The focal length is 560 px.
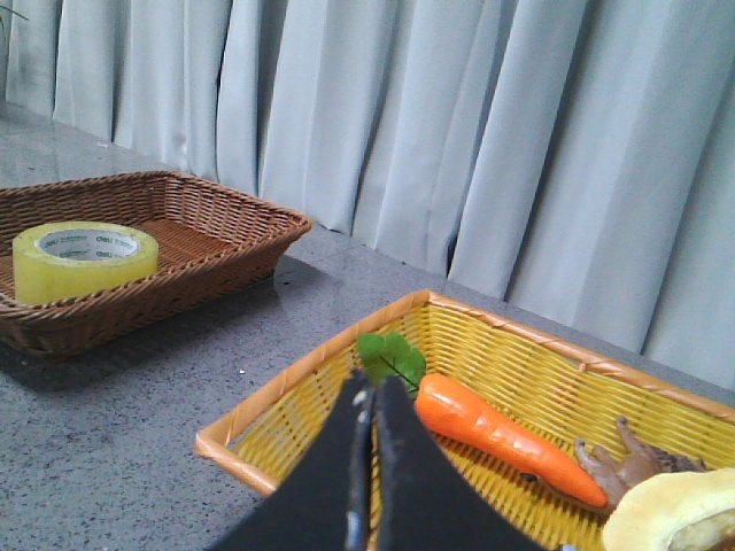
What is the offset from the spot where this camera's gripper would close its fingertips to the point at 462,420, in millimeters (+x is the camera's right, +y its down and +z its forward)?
(63, 78, 278)

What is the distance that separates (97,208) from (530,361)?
0.487 metres

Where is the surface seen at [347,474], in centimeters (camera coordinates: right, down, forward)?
(-0.3, 2.9, 7.7)

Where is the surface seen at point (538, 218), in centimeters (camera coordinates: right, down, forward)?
(19.8, -5.4, 67.3)

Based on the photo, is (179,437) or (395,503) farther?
(179,437)

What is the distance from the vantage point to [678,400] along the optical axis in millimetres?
416

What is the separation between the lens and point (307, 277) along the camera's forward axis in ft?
2.145

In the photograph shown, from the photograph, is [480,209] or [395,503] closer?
[395,503]

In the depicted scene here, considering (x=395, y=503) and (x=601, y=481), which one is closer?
(x=395, y=503)

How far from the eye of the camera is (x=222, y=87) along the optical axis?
2.795 feet

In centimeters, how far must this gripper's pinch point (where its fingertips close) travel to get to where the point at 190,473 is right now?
27.7

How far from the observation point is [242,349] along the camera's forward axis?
0.489m

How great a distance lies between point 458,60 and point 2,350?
0.528 meters

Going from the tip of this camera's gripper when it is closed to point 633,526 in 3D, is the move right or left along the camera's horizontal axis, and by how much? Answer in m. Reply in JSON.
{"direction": "right", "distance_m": 0.151}

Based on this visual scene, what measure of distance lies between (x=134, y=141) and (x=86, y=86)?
0.149 meters

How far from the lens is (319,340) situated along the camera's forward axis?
20.85 inches

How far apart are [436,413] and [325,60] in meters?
0.514

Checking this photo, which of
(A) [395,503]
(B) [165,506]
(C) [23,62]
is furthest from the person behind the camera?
(C) [23,62]

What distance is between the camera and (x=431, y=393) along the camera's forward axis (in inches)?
16.15

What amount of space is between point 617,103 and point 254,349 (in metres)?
0.442

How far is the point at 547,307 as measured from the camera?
68.2cm

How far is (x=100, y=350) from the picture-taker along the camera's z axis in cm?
45.0

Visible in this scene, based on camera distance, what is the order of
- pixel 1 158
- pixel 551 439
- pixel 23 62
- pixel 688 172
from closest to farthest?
1. pixel 551 439
2. pixel 688 172
3. pixel 1 158
4. pixel 23 62

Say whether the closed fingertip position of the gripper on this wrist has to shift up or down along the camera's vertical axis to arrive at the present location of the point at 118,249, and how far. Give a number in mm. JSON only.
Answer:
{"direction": "up", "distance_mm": 45}

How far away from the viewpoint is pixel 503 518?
6.7cm

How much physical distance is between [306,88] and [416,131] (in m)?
0.188

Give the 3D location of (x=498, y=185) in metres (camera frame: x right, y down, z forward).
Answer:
(0.149, -0.092, 0.660)
